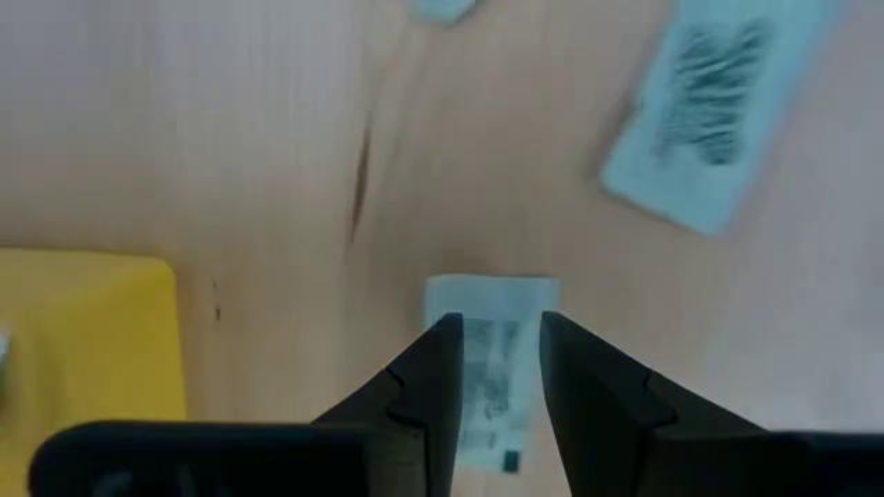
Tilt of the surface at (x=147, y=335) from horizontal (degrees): 88 deg
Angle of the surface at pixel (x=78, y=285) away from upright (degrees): 3 deg
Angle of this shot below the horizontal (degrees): 77 deg
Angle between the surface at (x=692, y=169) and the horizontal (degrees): 0 deg
